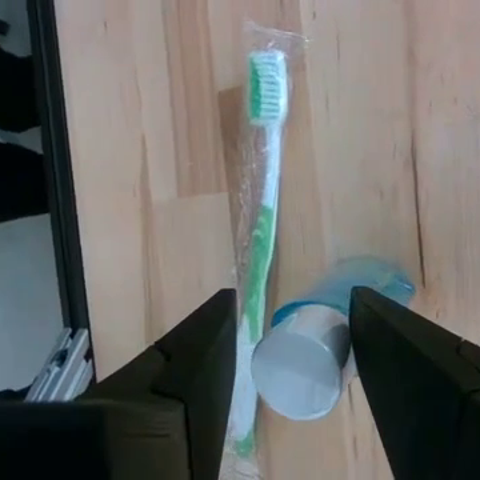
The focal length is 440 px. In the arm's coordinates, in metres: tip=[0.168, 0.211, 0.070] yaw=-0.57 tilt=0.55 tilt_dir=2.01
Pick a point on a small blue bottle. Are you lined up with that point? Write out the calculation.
Small blue bottle: pixel (312, 350)
Where the gripper would land: (302, 311)
Error right in the picture: about 0.005 m
Error up in the picture: about -0.008 m
Picture right, in the arm's axes = (cos(yaw), sin(yaw)) = (cos(-0.57), sin(-0.57)) = (0.842, -0.540)
Picture up, in the arm's axes = (-sin(yaw), cos(yaw)) = (0.540, 0.842)
Move = error right * picture right + error up * picture up = 0.005 * (0.842, -0.540) + (-0.008) * (0.540, 0.842) = (0.000, -0.009) m
New position = tip + move = (0.168, 0.211) + (0.000, -0.009) = (0.168, 0.202) m
Length of the move = sqrt(0.000^2 + (-0.009)^2) = 0.009 m
Lined up (within 0.02 m)? 0.009 < 0.02, so yes
